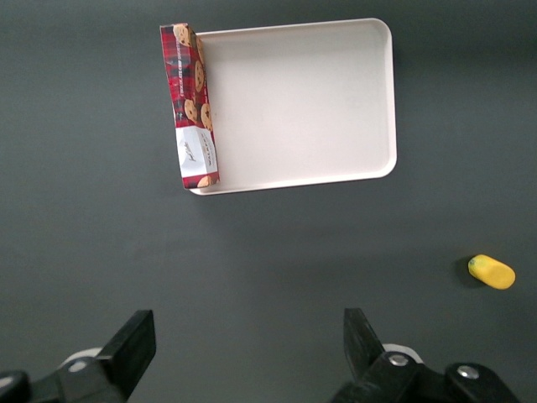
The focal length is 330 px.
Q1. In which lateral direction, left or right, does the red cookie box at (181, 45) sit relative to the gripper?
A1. Hmm, left.

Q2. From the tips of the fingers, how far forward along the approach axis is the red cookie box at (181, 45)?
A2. I'd say 32.4 cm.

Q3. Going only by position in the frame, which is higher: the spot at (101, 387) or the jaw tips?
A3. The jaw tips are higher in the frame.

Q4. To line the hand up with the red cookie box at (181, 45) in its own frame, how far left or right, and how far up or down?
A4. You'd move 10.9 cm to the left and 22.2 cm up.

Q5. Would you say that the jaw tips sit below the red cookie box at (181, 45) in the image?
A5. Yes.

